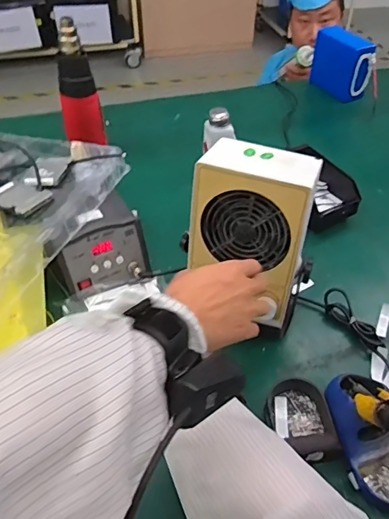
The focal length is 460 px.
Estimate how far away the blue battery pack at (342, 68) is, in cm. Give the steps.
Edges: (351, 31), (335, 99)
Physical span: about 17.8 cm
Apparent span = sqrt((351 - 335)^2 + (99 - 31)^2) = 70 px
Distance = focal length * physical span / apparent span = 460 * 17.8 / 70 = 117.0 cm
